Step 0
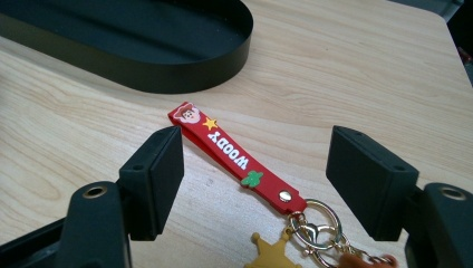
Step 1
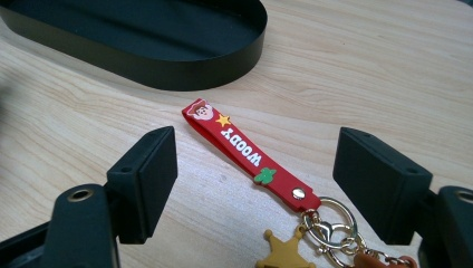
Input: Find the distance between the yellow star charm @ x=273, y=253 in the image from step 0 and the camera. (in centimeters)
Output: 12.9
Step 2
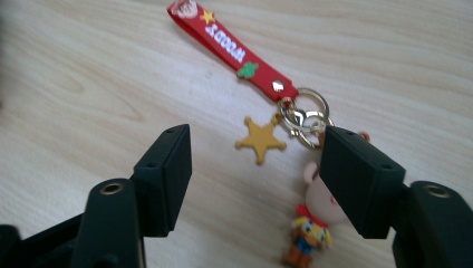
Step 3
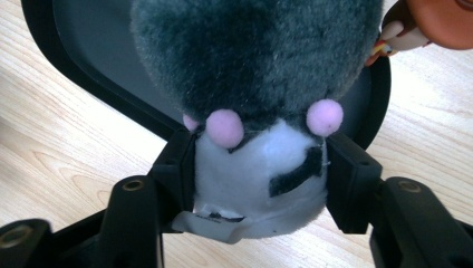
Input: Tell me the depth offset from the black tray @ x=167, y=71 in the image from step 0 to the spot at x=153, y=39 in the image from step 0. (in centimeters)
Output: 6.1
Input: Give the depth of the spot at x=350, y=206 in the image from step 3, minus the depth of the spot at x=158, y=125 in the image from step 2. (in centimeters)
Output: -8.1
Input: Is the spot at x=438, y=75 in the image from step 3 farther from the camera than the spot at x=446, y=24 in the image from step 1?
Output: no
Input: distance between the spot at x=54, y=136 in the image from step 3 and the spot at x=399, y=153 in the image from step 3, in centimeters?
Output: 31.1
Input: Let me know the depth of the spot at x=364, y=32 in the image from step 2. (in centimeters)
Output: 17.5
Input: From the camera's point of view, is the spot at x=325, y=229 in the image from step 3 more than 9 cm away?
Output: yes
